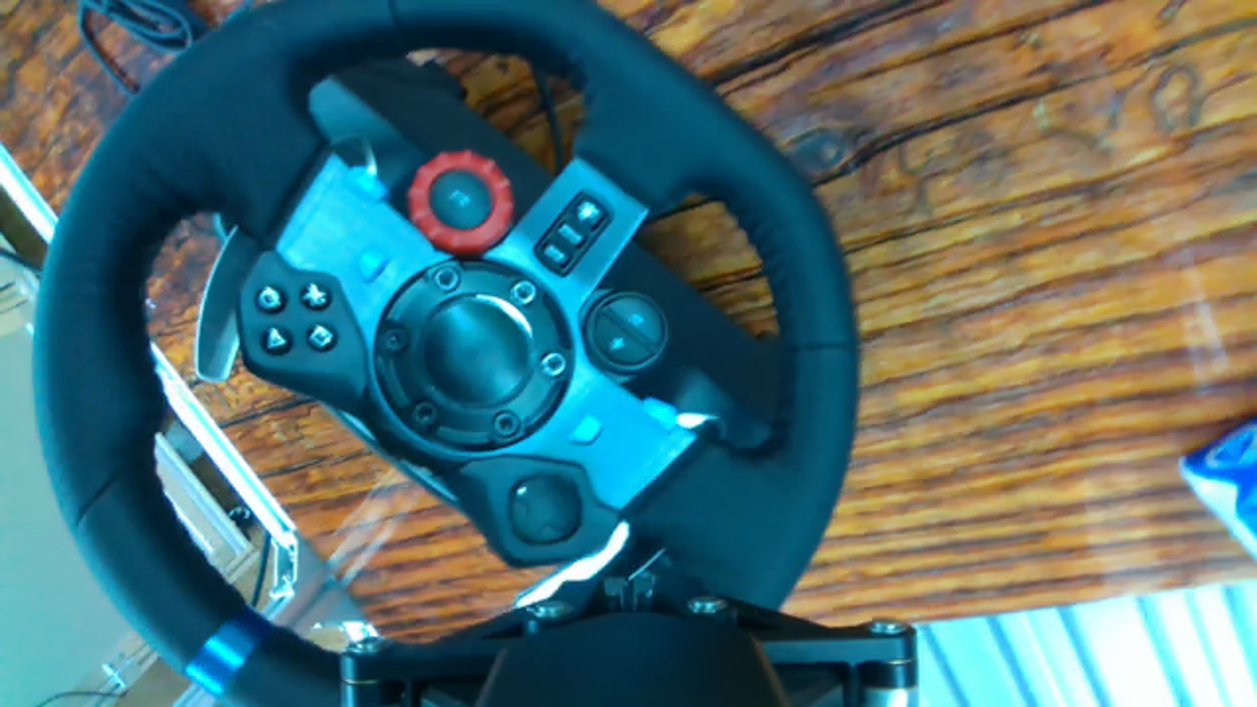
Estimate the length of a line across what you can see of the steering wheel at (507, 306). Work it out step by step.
Actual size ≈ 27.1 cm
Endpoints: (38, 413), (833, 233)
Size in the image = √((833 − 38)² + (413 − 233)²) = 815 px
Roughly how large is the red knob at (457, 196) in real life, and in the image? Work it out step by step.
Actual size ≈ 3.6 cm
Endpoints: (428, 164), (497, 241)
Size in the image = √((497 − 428)² + (241 − 164)²) = 103 px
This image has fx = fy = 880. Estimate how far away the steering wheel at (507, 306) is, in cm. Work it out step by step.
Depth = focal length × actual size ÷ size in the image = 880 × 27.1 ÷ 815 = 29.3 cm
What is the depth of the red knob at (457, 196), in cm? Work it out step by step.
Depth = focal length × actual size ÷ size in the image = 880 × 3.6 ÷ 103 = 30.8 cm
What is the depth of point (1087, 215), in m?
0.381
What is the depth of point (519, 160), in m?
0.409
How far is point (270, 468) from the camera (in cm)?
67.0
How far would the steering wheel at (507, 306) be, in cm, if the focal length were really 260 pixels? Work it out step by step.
Depth = focal length × actual size ÷ size in the image = 260 × 27.1 ÷ 815 = 8.6 cm
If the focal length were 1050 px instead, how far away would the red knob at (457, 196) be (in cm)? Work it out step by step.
Depth = focal length × actual size ÷ size in the image = 1050 × 3.6 ÷ 103 = 36.7 cm
